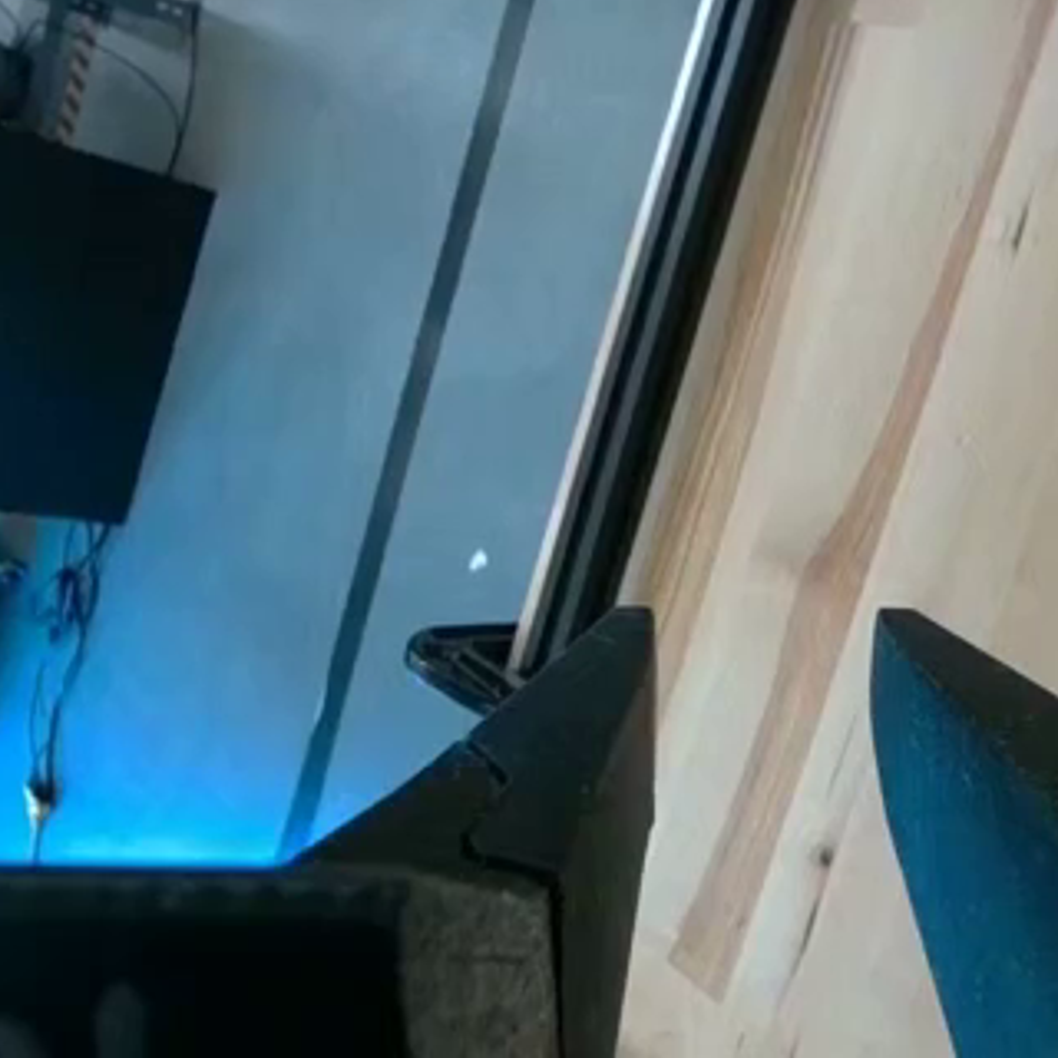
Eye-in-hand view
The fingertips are 20 centimetres off the table.
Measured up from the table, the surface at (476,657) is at 2 centimetres.
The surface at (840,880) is 0 centimetres above the table.
